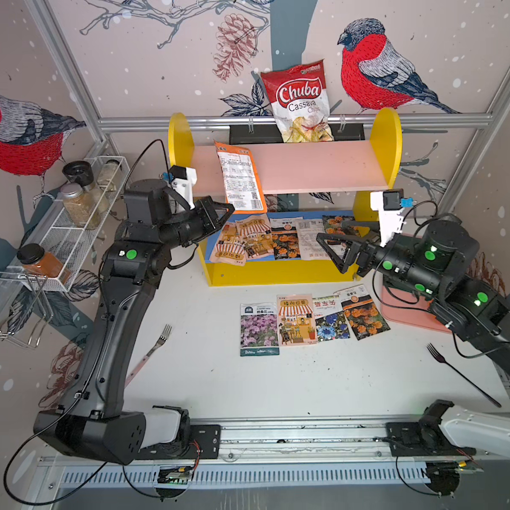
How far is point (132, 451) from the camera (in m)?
0.429
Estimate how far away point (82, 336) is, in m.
0.899
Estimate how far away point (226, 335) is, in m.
0.928
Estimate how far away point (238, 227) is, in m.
1.006
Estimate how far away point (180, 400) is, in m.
0.828
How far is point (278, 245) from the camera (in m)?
0.960
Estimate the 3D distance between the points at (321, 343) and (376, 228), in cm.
46.2
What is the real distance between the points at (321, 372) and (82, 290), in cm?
73.1
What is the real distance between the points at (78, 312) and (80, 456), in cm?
55.9
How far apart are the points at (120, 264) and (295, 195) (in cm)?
84.7
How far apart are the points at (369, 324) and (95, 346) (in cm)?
75.3
